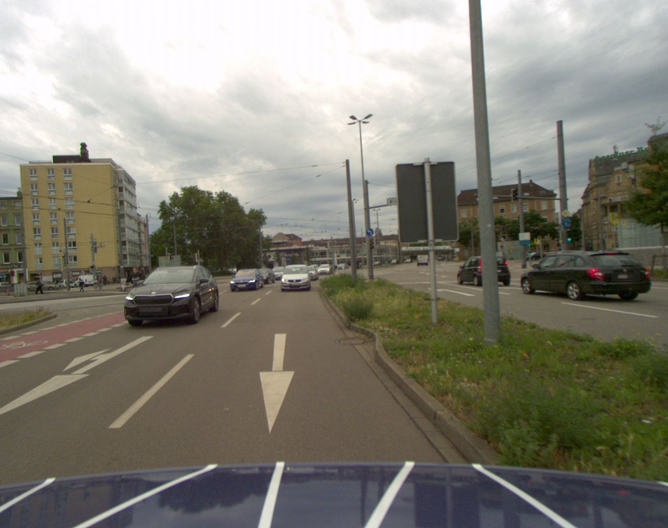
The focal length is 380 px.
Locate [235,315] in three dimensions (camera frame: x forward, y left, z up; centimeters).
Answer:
(1227, 334, -171)

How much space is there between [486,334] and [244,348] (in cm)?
434

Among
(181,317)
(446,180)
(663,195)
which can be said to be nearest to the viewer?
(446,180)

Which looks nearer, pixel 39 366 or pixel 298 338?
pixel 39 366

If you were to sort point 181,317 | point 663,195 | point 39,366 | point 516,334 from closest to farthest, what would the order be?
1. point 39,366
2. point 516,334
3. point 181,317
4. point 663,195

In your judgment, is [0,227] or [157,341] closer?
[157,341]

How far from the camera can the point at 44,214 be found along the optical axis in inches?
2493

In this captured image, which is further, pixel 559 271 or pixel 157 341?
pixel 559 271

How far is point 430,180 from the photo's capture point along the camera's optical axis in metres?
8.03

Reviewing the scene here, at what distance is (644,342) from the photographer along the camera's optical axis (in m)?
7.28

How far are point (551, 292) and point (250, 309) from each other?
10268 millimetres

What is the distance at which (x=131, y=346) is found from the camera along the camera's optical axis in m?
7.56

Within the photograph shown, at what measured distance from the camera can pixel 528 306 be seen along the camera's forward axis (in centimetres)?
1251

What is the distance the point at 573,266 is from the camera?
12.9 metres

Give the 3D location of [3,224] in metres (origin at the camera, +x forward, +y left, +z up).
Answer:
(61.53, 60.00, 7.23)

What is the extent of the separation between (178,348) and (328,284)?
1464 centimetres

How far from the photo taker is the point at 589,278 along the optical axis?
1181 centimetres

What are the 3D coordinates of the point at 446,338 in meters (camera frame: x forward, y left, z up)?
(7.48, -2.00, -1.39)

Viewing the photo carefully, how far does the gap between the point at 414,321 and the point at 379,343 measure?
6.91ft

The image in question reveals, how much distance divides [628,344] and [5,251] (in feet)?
277

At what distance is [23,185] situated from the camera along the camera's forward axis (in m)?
62.3

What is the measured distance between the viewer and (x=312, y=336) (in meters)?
8.82

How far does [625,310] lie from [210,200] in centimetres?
7345
